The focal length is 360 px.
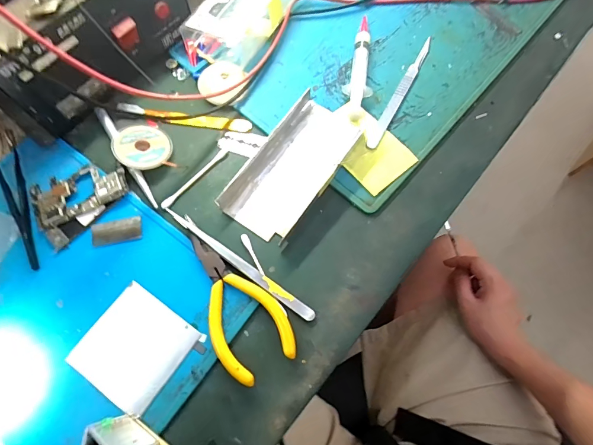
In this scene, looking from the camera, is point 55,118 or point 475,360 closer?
point 55,118

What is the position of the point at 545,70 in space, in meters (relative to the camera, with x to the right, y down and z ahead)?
(0.231, -0.141, 0.329)

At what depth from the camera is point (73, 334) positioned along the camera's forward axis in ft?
0.833

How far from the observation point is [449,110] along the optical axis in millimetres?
310

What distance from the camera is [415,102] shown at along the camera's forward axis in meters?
0.314

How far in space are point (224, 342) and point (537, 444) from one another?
0.420 meters

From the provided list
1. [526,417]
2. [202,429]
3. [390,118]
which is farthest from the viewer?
[526,417]

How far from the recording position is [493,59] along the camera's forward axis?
1.080 ft

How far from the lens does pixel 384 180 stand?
0.940ft

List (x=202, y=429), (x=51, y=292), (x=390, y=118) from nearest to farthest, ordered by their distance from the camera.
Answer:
1. (x=202, y=429)
2. (x=51, y=292)
3. (x=390, y=118)

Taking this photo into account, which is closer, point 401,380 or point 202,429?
point 202,429

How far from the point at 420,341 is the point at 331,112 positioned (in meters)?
0.366

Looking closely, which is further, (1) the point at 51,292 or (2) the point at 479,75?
(2) the point at 479,75

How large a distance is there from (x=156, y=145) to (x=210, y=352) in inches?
6.81

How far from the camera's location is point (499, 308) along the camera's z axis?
1.433 ft

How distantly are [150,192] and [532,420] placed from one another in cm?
50.6

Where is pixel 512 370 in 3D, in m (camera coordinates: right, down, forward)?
(0.257, 0.176, 0.423)

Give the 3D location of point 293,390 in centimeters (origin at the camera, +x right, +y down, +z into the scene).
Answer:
(-0.2, 11.4, 24.2)

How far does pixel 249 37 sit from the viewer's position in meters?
0.317

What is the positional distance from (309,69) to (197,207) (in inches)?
6.49

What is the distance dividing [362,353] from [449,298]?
0.539ft

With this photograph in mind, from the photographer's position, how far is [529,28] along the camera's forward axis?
340 mm

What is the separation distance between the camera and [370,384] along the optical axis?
53.8cm
